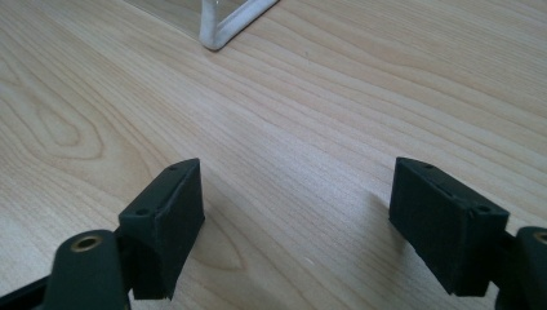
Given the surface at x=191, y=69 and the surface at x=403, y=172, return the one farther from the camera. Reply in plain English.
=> Farther: the surface at x=191, y=69
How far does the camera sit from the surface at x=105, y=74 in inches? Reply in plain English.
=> The depth is 5.6 inches.
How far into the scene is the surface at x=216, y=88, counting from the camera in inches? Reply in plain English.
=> The camera is 5.4 inches from the surface at x=216, y=88.
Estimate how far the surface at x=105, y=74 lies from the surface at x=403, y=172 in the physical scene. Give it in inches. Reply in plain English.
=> Straight line: 5.7 inches.
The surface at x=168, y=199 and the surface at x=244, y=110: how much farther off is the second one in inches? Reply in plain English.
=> Roughly 2.5 inches.
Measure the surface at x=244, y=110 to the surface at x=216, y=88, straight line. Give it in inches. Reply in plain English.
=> approx 0.8 inches
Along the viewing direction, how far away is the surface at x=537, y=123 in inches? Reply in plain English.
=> The depth is 5.0 inches.
